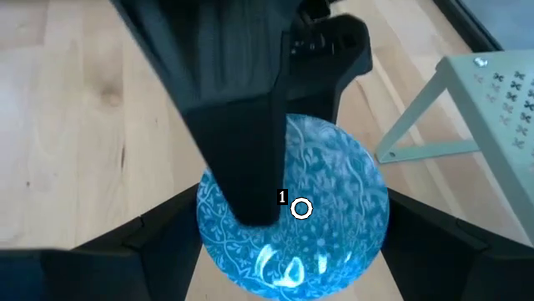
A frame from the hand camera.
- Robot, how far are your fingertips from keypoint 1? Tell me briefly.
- That's about 2.5 cm.
